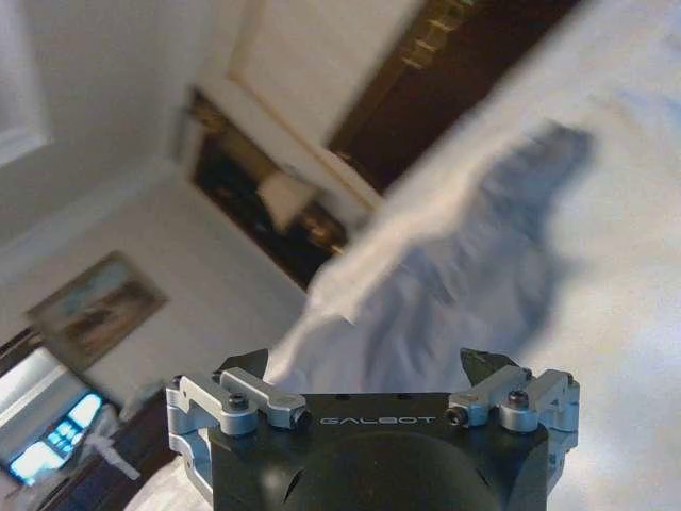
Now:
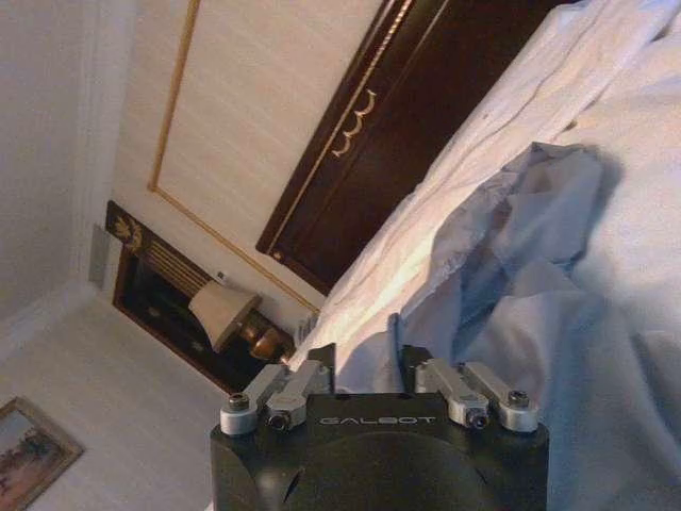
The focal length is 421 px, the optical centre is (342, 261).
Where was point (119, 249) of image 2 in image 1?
[198, 131]
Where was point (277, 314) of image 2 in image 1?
[335, 208]
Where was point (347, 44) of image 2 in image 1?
out of view
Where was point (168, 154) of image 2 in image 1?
[250, 45]
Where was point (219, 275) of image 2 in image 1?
[288, 166]
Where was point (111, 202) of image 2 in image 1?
[192, 86]
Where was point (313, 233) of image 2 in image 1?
[378, 137]
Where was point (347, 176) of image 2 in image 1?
[418, 85]
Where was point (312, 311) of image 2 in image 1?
[367, 209]
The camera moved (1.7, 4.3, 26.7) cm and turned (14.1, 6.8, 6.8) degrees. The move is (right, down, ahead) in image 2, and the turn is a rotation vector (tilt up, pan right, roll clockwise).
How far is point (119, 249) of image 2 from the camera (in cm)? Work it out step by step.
Same point in image 1: (198, 131)
Lens distortion: small
Without the rotation = (198, 131) rotated by (-14.1, -6.8, -6.8) degrees = (138, 256)
Shift in x = 138 − 119 = 19 px
Pixels from centre = 138 − 342 = -204 px
Depth = (focal length × move right − pixels from centre × move ahead) / shift = (421 × 1.7 − (-204) × 26.7) / 19 = (715.7 − (-5446.8)) / 19 = 6162.5 / 19 = 324.3 cm
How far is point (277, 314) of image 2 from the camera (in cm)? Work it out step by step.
Same point in image 1: (335, 208)
Lens distortion: small
Without the rotation = (335, 208) rotated by (-14.1, -6.8, -6.8) degrees = (284, 316)
Shift in x = 284 − 277 = 7 px, too small to triangulate
Depth by eye ≈ 285.3 cm
